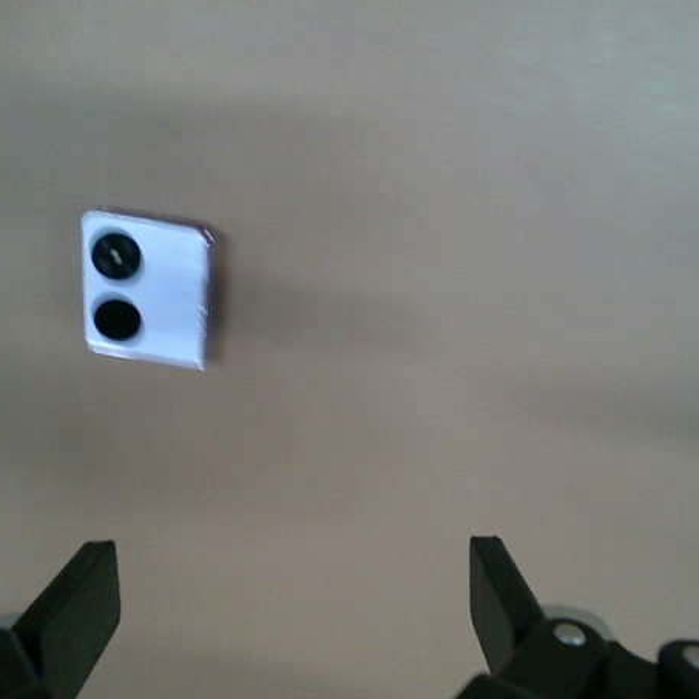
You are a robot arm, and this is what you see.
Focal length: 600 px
### Are my finger tips less than 13 centimetres off from the phone @ (150,287)?
no

